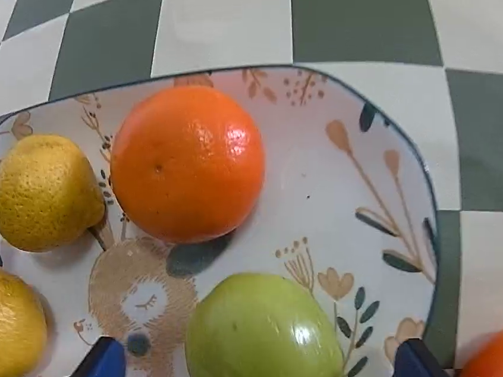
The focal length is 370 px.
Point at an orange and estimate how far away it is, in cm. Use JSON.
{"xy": [188, 163], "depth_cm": 11.7}
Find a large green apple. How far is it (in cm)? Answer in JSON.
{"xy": [264, 355], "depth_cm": 10.9}
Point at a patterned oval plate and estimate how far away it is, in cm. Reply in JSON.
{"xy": [380, 170], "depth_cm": 13.9}
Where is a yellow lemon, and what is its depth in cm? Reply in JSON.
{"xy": [44, 192], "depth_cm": 13.1}
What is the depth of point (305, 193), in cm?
15.6
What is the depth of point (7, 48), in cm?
21.2
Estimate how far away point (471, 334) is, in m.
0.146
